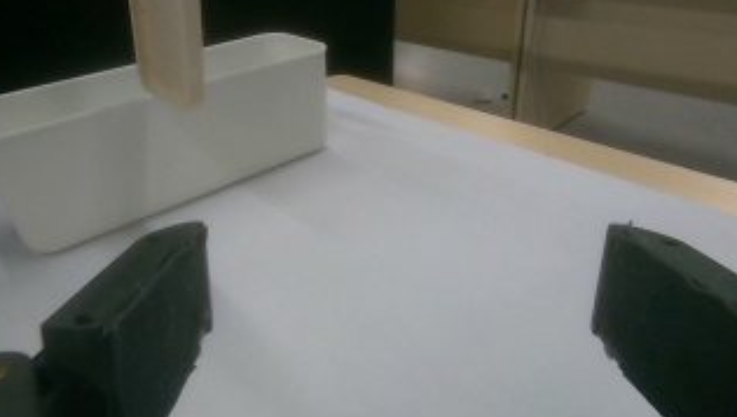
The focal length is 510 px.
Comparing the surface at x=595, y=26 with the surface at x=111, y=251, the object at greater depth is the surface at x=595, y=26.
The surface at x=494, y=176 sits 17 in from the camera.
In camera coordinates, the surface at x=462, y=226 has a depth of 14 in.
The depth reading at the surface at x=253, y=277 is 13 in.
